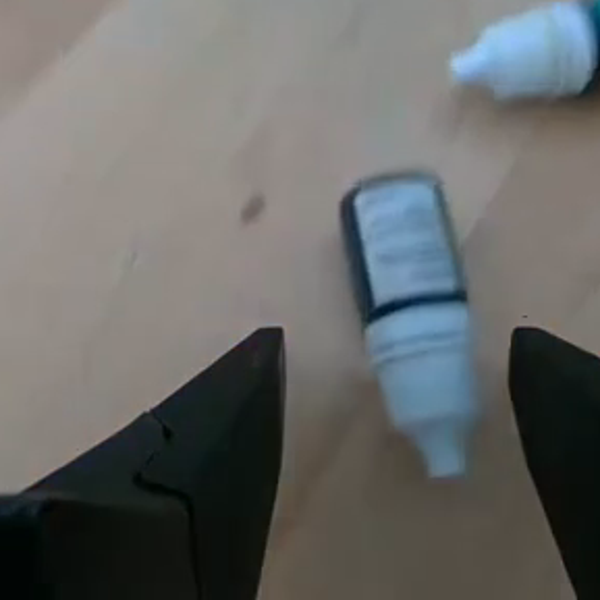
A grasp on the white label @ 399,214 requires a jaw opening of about 0.014 m.
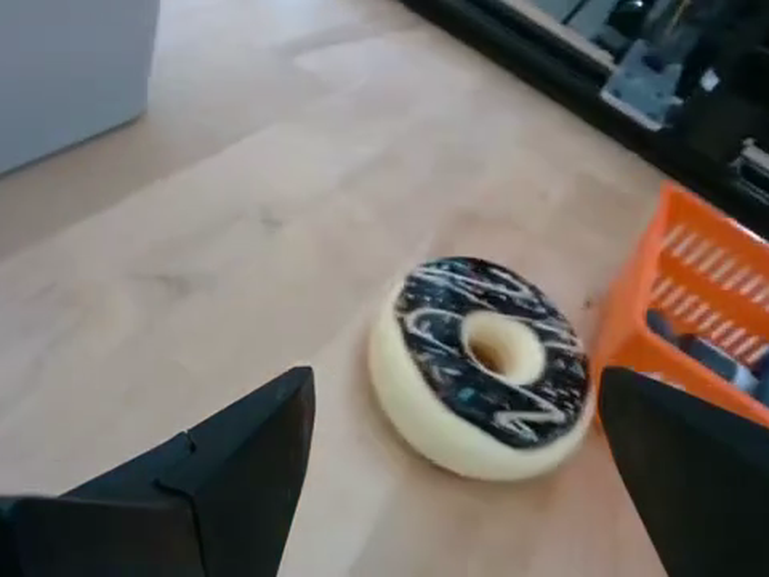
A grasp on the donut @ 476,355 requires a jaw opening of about 0.076 m.
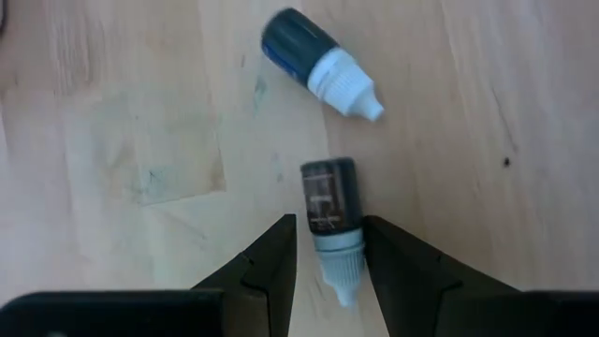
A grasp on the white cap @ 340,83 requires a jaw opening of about 0.014 m.
